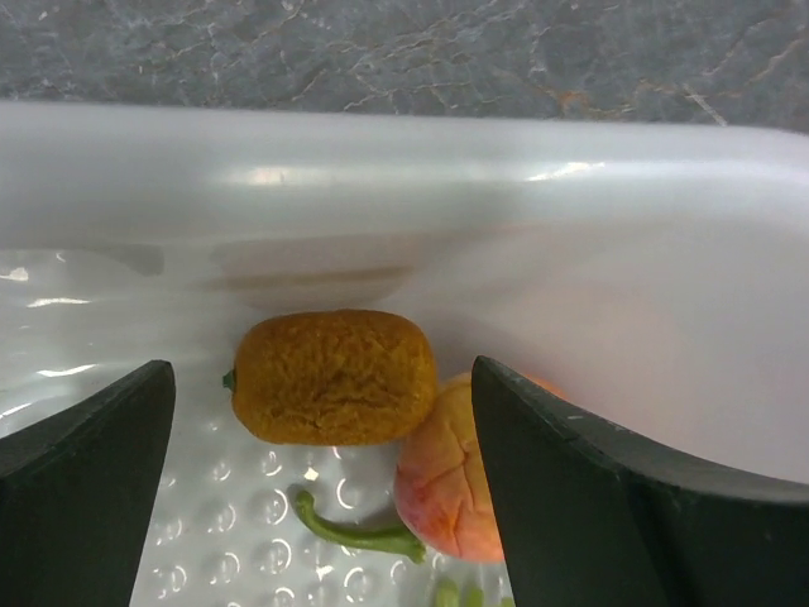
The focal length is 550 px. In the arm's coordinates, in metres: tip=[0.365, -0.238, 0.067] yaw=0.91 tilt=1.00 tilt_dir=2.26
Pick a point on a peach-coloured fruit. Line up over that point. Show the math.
Peach-coloured fruit: at (440, 481)
Going straight down, the gripper lands at: (319, 372)
Error right in the image ≈ 0.041 m
Error up in the image ≈ -0.034 m
Image right, in the arm's axes = (cos(yaw), sin(yaw)) = (cos(0.91), sin(0.91)) = (0.614, 0.790)
Image up, in the arm's axes = (-sin(yaw), cos(yaw)) = (-0.790, 0.614)
Move = error right × image right + error up × image up = 0.041 × (0.614, 0.790) + (-0.034) × (-0.790, 0.614) = (0.052, 0.012) m
New position = tip + move = (0.365, -0.238) + (0.052, 0.012) = (0.417, -0.226) m
Length of the move = √(0.052² + 0.012²) = 0.053 m
Lined up already (within 0.02 m)? 0.053 ≥ 0.02, so no
